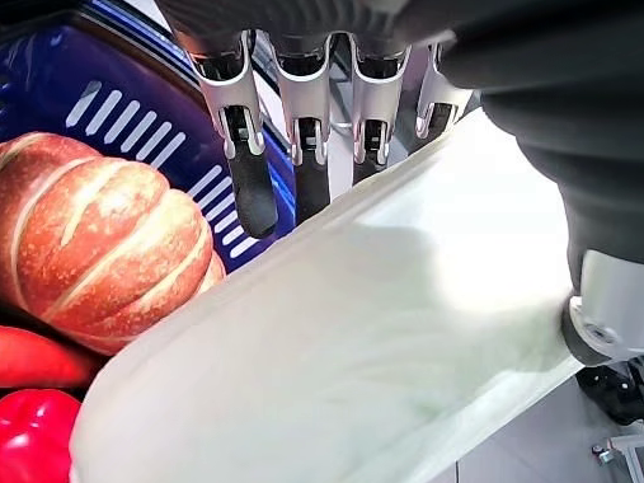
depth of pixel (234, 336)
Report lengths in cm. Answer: Roughly 11.8 centimeters.
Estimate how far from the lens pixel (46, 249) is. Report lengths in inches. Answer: Roughly 11.2 inches from the viewpoint.
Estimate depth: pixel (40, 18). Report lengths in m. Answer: 0.272 meters or so.
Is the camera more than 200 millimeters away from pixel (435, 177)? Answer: no
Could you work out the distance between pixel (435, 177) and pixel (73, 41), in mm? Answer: My estimate is 321 millimeters.
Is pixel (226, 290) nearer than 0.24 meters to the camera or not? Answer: yes
